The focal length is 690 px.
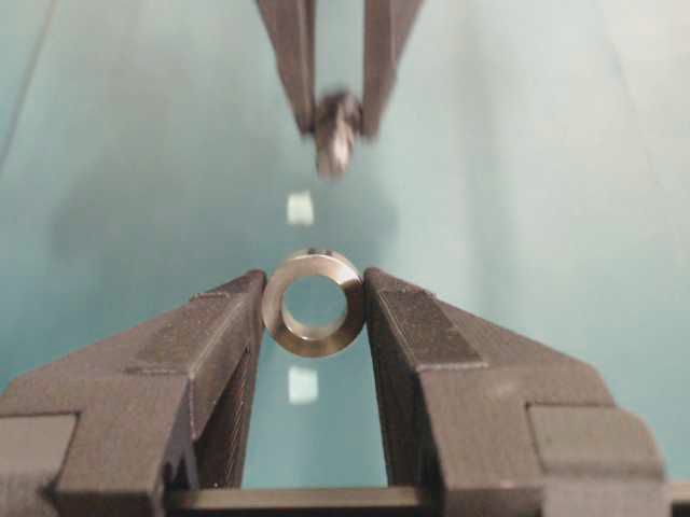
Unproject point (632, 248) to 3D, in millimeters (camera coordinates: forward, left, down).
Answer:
(284, -124, -2)

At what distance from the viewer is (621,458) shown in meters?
0.067

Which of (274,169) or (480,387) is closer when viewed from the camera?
(480,387)

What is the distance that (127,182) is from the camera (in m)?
0.289

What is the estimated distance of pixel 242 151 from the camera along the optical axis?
30.0 cm

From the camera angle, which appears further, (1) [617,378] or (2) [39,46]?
(2) [39,46]

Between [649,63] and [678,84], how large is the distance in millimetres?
18

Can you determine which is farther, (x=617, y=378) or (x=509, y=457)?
(x=617, y=378)

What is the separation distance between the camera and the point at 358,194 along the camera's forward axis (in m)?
0.291

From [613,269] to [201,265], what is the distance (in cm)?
16.6

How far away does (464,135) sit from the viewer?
1.020 feet

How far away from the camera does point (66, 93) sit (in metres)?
0.313

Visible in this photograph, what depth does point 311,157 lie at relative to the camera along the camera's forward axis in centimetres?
30.0

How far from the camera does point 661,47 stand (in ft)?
1.145

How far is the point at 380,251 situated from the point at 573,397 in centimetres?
20.2

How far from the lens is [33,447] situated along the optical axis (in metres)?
0.068

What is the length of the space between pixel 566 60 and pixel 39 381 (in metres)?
0.321

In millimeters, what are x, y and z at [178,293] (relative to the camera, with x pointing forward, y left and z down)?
(264, 59, 15)

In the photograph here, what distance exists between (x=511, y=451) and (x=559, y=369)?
17 millimetres

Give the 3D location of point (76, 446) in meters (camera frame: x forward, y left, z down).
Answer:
(0.069, 0.026, 0.019)

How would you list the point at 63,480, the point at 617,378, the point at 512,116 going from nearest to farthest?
1. the point at 63,480
2. the point at 617,378
3. the point at 512,116

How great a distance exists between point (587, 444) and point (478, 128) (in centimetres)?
25.9

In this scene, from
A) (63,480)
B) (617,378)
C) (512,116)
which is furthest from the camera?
(512,116)
